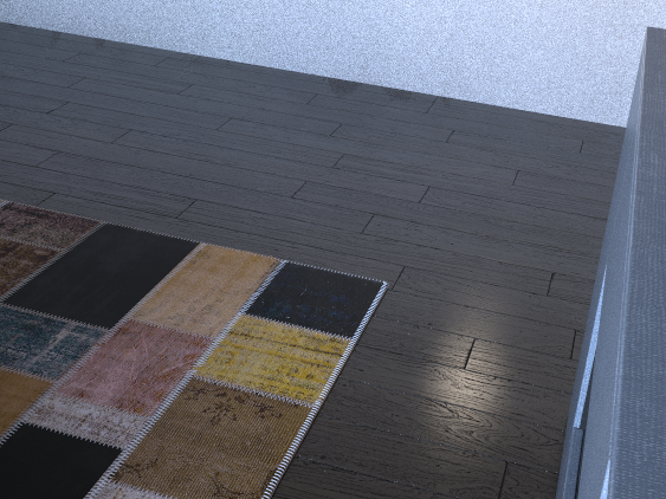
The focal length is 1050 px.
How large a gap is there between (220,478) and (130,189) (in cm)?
138

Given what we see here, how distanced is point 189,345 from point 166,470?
44 centimetres

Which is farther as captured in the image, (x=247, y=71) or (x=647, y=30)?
(x=247, y=71)

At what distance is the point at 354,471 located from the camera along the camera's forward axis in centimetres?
202

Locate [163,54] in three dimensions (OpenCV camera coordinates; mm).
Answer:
(-729, -839, 4481)

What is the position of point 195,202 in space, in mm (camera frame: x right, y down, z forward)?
(-405, -138, 3092)

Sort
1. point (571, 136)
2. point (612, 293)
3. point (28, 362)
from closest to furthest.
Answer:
point (612, 293) → point (28, 362) → point (571, 136)

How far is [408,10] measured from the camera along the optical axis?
4184 mm

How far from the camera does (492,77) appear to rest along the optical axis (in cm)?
420

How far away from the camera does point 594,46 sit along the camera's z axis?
4030mm

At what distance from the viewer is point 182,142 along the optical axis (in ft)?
11.6

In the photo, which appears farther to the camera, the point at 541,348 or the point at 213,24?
the point at 213,24

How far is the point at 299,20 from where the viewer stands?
433 cm

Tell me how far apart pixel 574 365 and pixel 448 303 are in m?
0.37

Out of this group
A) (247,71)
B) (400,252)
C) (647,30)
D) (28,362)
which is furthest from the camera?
(247,71)

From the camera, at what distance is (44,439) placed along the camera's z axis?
6.59 feet

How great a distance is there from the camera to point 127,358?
2.29 meters

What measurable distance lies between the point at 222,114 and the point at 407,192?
35.1 inches

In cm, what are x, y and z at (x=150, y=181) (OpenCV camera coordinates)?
(-56, -21, 321)

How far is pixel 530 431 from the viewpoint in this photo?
219 centimetres

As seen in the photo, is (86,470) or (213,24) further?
(213,24)

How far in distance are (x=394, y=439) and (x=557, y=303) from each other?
78 cm

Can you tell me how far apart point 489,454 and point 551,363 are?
42 cm
